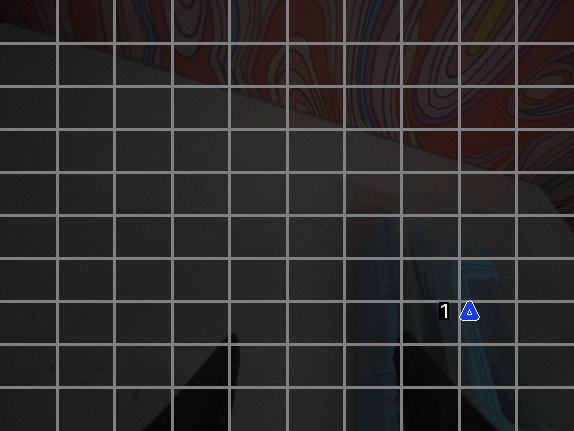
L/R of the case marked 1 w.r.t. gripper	Right.
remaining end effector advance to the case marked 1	7.0 centimetres.
